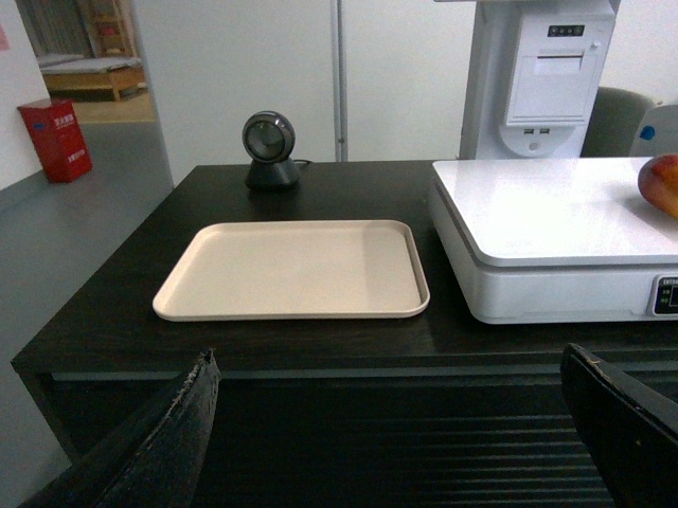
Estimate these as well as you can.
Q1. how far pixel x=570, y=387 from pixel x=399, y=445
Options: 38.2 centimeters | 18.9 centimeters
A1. 38.2 centimeters

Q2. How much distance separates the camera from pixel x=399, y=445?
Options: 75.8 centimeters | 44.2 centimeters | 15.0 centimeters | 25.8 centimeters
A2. 44.2 centimeters

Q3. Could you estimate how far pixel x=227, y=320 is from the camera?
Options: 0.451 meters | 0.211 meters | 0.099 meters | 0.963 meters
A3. 0.451 meters

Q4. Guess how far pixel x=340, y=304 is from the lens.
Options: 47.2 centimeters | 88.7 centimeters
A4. 47.2 centimeters

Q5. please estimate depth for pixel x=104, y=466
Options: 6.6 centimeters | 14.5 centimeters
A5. 6.6 centimeters

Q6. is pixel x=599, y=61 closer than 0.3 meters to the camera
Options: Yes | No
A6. No

